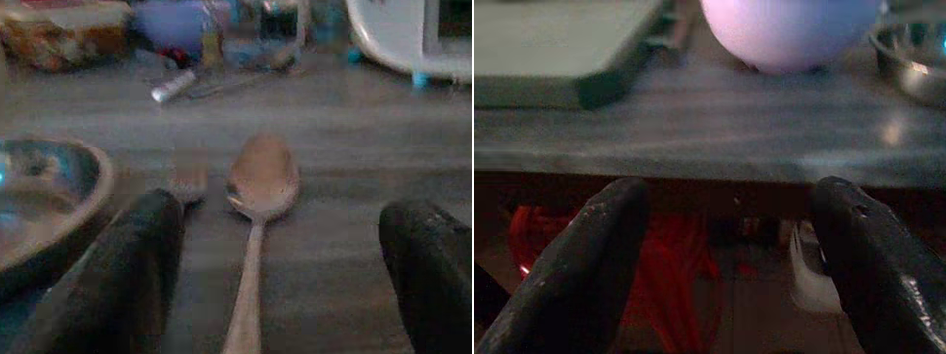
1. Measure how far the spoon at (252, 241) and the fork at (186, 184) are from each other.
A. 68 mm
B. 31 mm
A
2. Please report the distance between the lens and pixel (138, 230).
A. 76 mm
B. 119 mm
A
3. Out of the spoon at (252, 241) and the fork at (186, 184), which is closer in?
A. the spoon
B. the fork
A
